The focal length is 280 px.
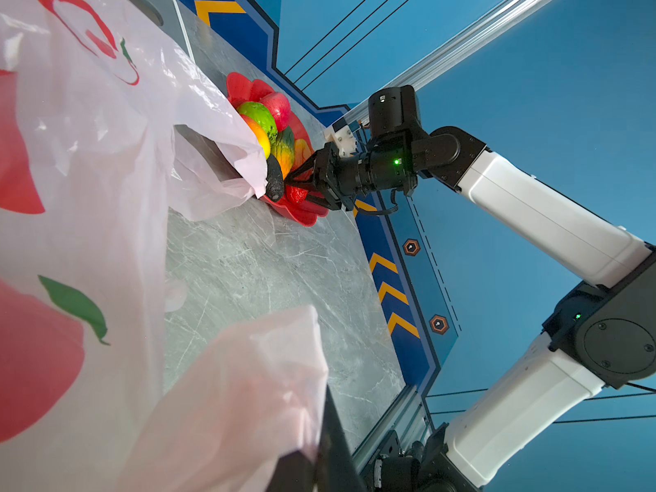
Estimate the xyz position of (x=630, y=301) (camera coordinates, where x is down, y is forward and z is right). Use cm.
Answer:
(4.8, 27.4, 28.1)

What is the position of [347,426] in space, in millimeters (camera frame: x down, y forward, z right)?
(262, 435, 29)

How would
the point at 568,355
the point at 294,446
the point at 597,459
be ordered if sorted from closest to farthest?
the point at 294,446
the point at 568,355
the point at 597,459

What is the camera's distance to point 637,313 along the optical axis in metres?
0.272

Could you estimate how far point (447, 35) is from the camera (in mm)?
709

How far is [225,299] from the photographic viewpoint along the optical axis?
0.318 meters

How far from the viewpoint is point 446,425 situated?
0.413 metres

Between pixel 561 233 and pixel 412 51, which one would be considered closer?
pixel 561 233

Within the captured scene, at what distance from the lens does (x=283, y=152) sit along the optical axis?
456mm

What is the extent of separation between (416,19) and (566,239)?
0.587m

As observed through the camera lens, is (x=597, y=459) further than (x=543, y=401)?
Yes

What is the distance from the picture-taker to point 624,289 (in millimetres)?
275

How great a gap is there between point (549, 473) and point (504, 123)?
0.716 m

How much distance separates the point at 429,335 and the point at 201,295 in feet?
2.030

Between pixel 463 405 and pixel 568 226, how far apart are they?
1.778 feet

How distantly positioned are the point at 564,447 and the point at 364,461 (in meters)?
0.445

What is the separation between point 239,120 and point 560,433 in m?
0.799

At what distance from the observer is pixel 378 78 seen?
0.764 meters

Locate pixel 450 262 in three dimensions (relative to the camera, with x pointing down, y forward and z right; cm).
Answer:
(3.8, 72.5, 31.2)

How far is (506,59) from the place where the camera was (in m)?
0.691

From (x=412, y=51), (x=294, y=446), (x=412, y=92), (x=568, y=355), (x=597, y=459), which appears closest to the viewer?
(x=294, y=446)

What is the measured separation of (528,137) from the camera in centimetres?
65.9
